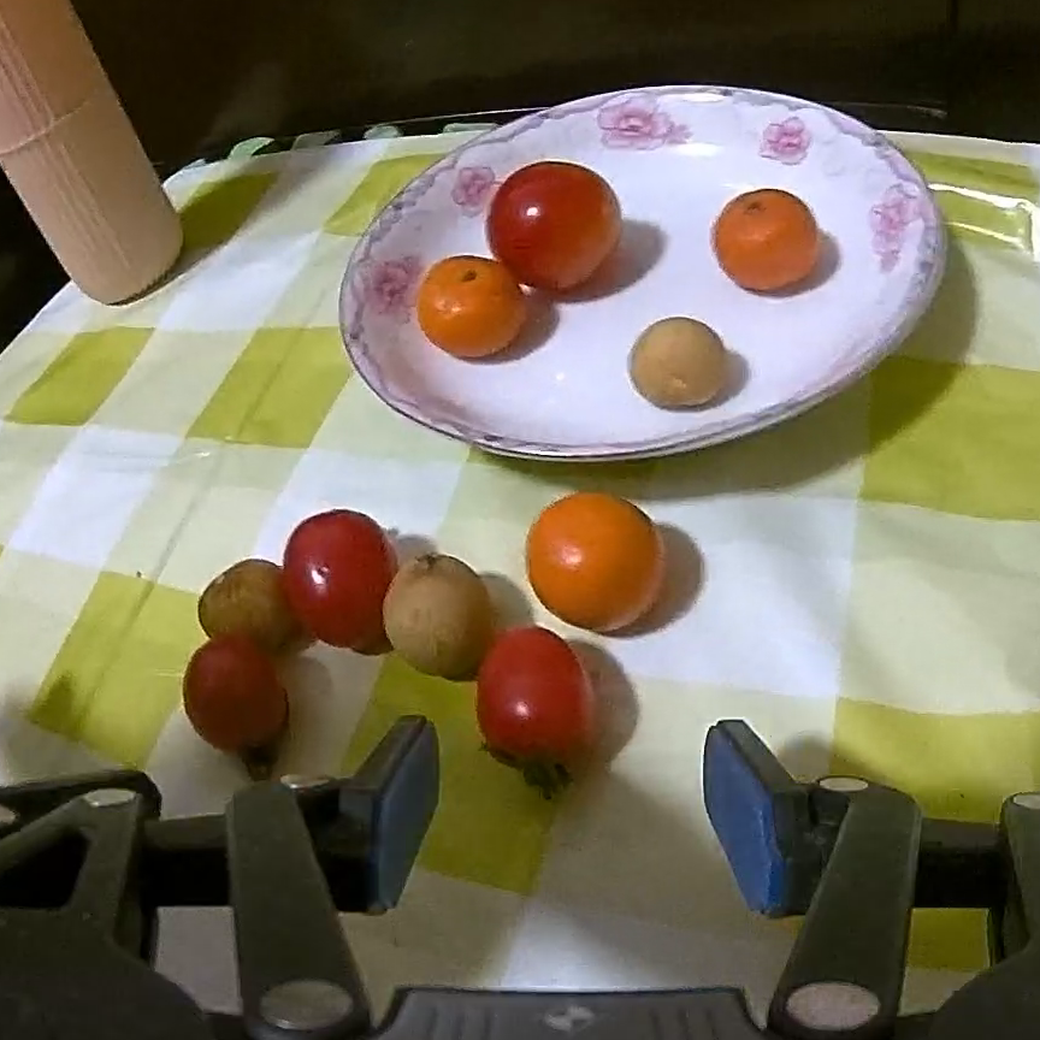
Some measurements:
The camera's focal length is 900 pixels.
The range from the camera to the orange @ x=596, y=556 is 201 mm.
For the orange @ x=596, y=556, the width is 32 mm.
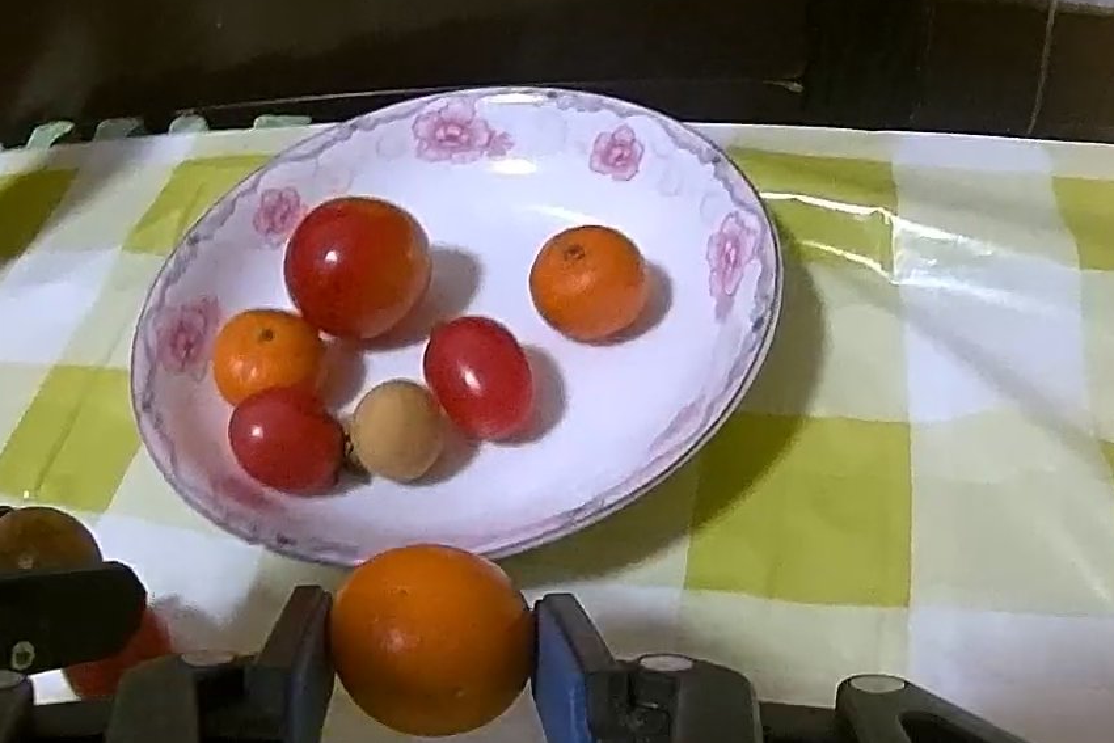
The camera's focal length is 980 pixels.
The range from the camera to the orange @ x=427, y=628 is 131 mm.
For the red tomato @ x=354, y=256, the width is 42 mm.
